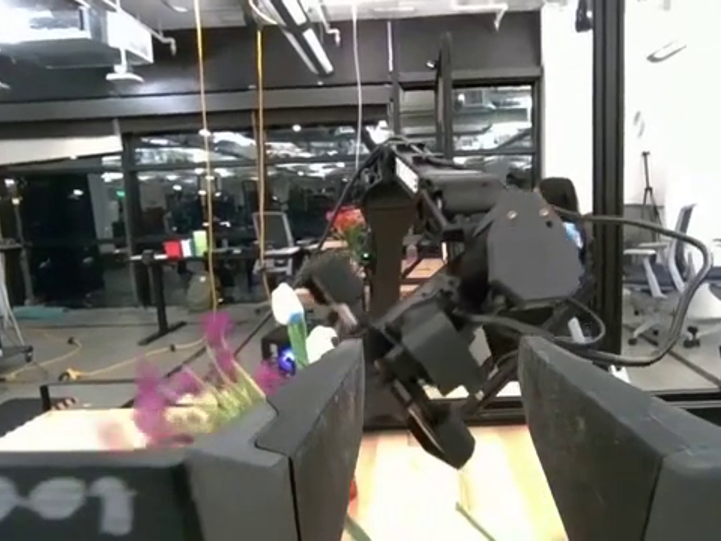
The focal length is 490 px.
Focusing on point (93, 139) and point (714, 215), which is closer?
point (714, 215)

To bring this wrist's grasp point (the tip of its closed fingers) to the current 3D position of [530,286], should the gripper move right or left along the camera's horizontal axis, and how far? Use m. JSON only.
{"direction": "right", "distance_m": 0.089}

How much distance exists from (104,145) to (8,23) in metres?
1.181

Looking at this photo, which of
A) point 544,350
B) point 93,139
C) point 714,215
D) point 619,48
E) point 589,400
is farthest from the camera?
point 93,139

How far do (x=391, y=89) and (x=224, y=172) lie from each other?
71.30 inches

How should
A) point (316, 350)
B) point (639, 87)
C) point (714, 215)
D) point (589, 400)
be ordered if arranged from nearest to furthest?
point (589, 400) → point (316, 350) → point (714, 215) → point (639, 87)

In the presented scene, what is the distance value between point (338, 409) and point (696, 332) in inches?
170.92

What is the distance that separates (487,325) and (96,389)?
3.624m

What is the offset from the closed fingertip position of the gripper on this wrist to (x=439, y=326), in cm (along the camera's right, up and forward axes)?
(3.2, -1.6, 20.4)

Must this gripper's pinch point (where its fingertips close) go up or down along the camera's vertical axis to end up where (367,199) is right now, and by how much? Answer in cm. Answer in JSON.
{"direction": "up", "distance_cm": 11.0}

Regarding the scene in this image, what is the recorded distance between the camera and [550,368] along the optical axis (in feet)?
0.276

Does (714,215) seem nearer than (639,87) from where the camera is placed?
Yes

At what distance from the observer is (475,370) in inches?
12.09

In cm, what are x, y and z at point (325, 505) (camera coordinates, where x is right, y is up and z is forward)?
(-0.5, -3.5, 7.2)

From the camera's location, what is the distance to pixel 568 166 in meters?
4.564

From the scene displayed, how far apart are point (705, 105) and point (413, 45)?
2.680 metres

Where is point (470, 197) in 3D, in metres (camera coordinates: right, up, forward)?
(0.092, 0.060, 0.397)

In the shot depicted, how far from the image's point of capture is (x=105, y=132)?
4962 mm

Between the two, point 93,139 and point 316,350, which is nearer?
point 316,350

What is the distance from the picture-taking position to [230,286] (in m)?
4.885

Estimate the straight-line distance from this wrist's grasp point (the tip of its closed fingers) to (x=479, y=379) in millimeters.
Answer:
213

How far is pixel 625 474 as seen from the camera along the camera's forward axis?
0.203 ft

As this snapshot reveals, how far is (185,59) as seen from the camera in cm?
481.9

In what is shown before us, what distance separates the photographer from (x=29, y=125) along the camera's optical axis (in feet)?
16.321

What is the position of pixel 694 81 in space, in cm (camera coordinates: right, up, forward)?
(295.4, 167.0, 404.0)

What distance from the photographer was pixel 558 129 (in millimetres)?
4567

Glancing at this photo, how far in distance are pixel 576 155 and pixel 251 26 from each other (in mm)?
3305
